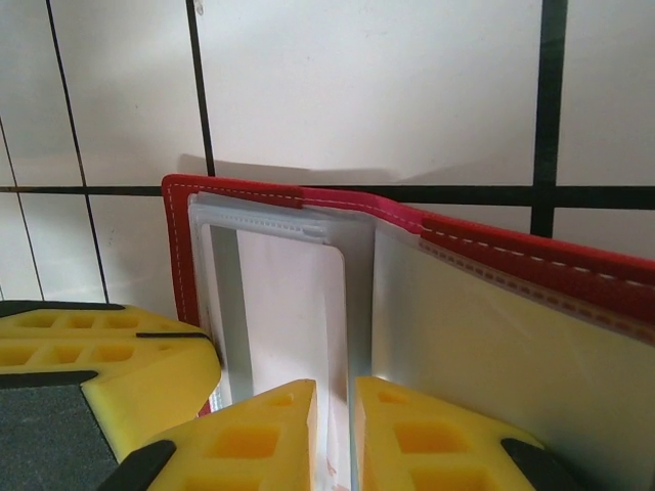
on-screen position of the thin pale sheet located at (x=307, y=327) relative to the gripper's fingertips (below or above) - above
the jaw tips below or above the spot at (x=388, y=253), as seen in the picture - below
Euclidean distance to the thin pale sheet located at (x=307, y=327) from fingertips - 31 millimeters
